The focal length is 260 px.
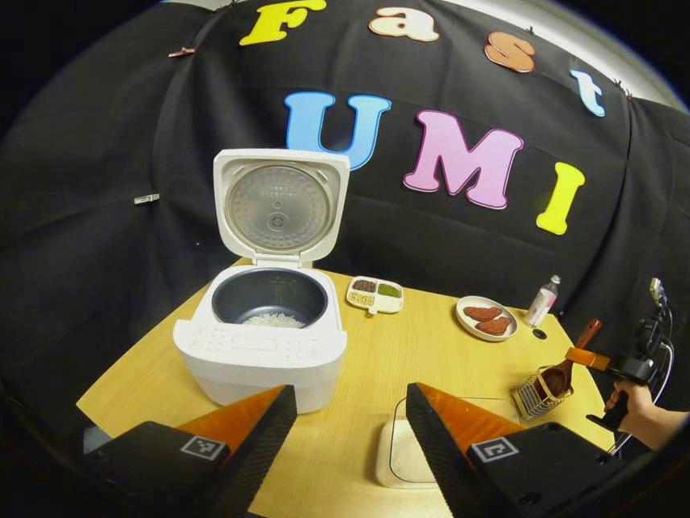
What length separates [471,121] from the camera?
24.14 inches

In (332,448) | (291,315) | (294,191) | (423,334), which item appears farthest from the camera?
(423,334)

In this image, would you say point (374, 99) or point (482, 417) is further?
point (374, 99)

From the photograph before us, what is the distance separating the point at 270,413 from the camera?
10.3 cm

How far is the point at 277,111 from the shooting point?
26.53 inches

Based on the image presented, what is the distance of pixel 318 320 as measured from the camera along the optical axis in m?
0.38

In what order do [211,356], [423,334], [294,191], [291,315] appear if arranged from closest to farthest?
1. [211,356]
2. [294,191]
3. [291,315]
4. [423,334]

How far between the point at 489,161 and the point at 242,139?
792 mm

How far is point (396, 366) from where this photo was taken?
0.48 metres

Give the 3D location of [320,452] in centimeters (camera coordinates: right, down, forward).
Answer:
(-3.7, 32.2, 27.7)

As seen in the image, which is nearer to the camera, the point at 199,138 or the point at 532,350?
the point at 532,350

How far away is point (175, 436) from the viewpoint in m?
0.06

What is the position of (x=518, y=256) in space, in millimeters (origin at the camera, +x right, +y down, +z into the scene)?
(623, -20, 777)

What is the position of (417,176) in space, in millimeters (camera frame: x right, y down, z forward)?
(217, -285, 721)

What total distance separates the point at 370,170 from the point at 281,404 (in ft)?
2.43

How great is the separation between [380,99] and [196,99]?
25.49 inches

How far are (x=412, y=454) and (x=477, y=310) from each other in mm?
549

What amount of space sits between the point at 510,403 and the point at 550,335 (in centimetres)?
41.8

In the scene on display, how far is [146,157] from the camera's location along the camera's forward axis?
66.4cm

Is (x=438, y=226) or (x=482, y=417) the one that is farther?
(x=438, y=226)

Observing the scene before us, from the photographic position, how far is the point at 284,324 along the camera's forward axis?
0.50 m

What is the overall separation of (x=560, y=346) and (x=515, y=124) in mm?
818

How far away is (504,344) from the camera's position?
56.7 cm
